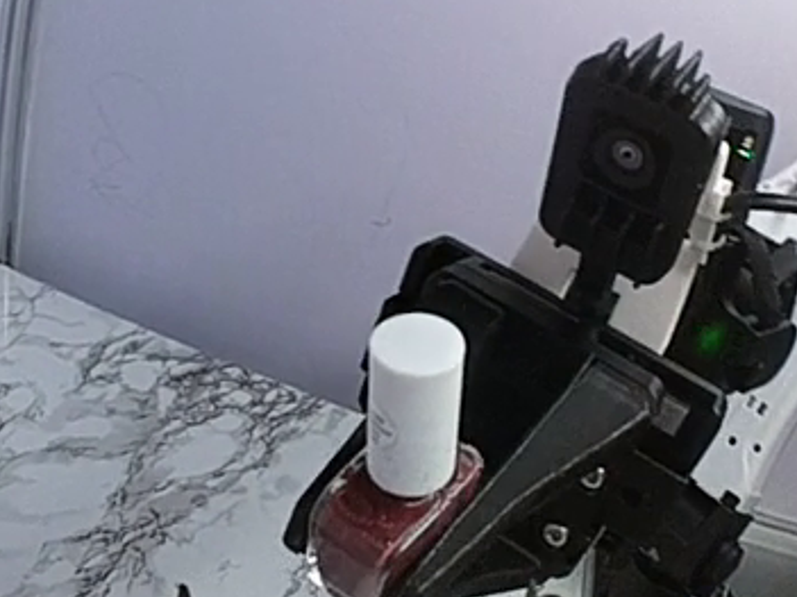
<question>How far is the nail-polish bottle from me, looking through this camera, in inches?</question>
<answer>5.4 in.</answer>
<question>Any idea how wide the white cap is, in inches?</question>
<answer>0.6 in.</answer>
